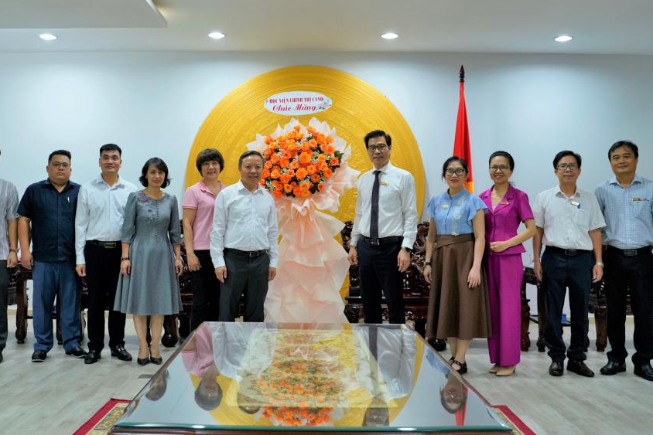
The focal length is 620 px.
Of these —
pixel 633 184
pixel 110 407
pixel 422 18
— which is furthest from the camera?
pixel 422 18

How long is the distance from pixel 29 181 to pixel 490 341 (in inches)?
192

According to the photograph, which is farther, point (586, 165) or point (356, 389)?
point (586, 165)

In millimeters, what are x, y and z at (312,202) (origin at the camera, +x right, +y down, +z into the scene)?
(-96, -109, 4350)

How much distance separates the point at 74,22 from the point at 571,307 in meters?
4.42

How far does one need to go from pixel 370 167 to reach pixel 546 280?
2543mm

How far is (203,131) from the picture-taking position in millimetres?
6350

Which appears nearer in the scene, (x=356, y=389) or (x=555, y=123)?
(x=356, y=389)

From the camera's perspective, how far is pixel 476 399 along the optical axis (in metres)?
1.75

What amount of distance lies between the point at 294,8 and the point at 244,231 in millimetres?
2087

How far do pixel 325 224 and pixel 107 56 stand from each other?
344 cm

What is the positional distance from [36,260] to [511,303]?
11.1 feet

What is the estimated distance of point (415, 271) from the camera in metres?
5.27

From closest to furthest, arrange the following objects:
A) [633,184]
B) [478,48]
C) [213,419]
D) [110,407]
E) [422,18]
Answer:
[213,419]
[110,407]
[633,184]
[422,18]
[478,48]

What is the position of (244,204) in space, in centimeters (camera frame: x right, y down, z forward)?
(-55, -9, 408)

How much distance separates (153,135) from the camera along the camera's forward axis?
6.39 meters

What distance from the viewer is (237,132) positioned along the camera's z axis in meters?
6.38

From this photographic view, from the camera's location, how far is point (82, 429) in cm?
302

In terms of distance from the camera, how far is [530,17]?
530cm

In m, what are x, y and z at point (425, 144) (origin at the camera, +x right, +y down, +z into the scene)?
(1.03, -0.77, 6.50)

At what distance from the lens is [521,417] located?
3.37 meters

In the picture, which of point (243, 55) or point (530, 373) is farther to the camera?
point (243, 55)

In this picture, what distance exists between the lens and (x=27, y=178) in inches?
251
